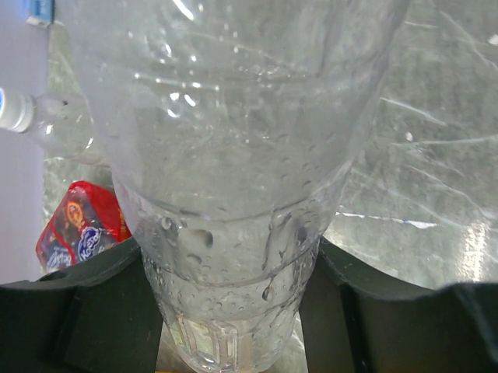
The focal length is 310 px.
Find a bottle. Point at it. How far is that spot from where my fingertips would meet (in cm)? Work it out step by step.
Where the fingertips would meet: at (235, 224), depth ~ 14.9 cm
Bottle: at (56, 120), depth ~ 25.9 cm
Forward = object depth - fingertip depth = 25.9 - 14.9 = 11.0 cm
Right of the fingertips ~ -15.9 cm
Down from the fingertips ~ -7.6 cm
Distance = sqrt(forward**2 + right**2 + down**2) = sqrt(11.0**2 + (-15.9)**2 + (-7.6)**2) = 20.8 cm
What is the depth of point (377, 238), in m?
0.315
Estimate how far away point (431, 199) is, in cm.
29.4
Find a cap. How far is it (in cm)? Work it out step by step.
Pixel: (16, 105)
Opposite edges: (17, 92), (17, 132)
Span in pixels = 132 - 92 = 40 px
Real span ~ 3.1 cm
Distance = focal length * real span / span in pixels = 310 * 3.1 / 40 = 24.0 cm
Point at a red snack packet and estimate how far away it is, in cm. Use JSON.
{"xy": [85, 225], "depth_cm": 39.8}
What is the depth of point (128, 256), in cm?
9.8
